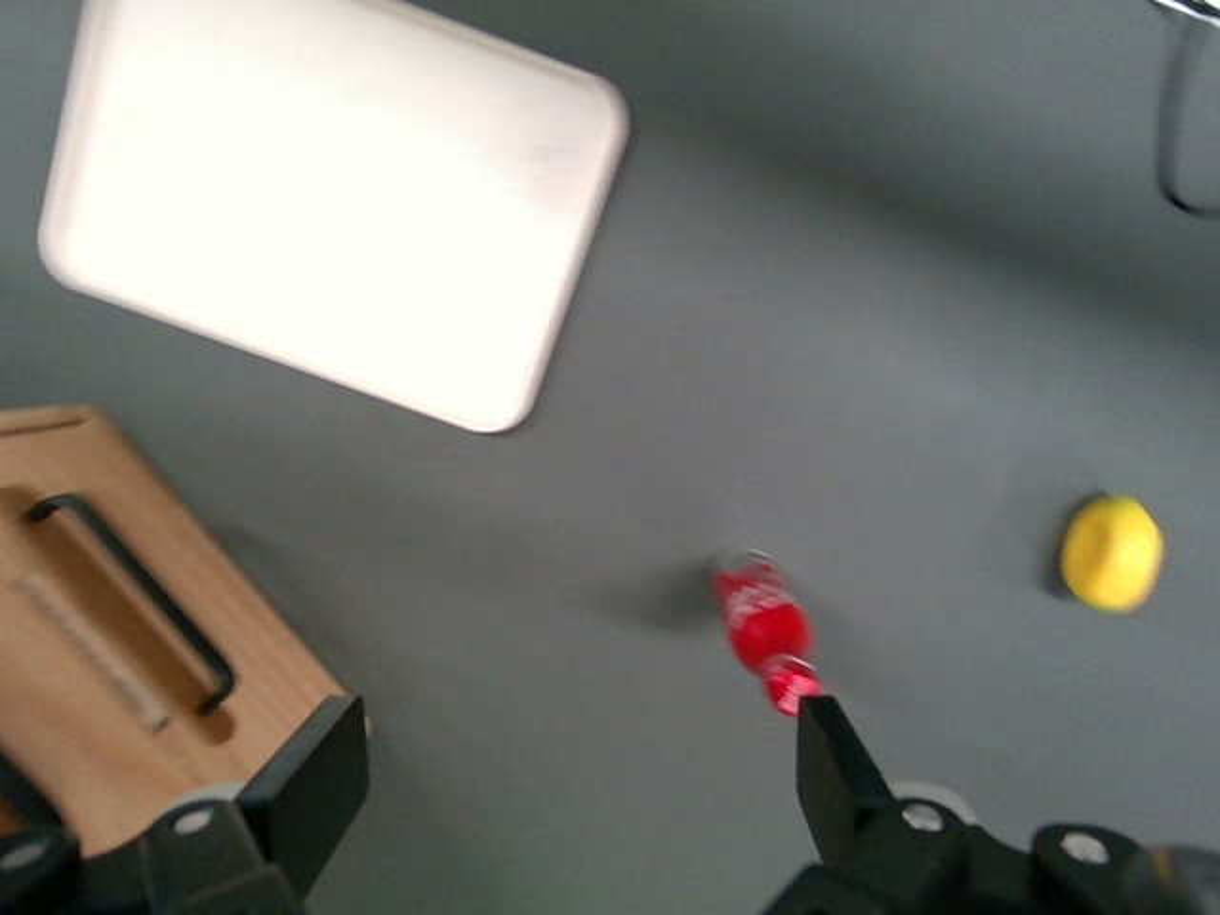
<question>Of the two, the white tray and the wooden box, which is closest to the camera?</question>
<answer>wooden box</answer>
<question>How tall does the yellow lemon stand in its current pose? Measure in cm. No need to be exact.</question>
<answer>5</answer>
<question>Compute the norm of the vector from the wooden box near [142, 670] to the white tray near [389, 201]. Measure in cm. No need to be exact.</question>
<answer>36</answer>
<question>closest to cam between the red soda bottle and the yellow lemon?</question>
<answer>red soda bottle</answer>
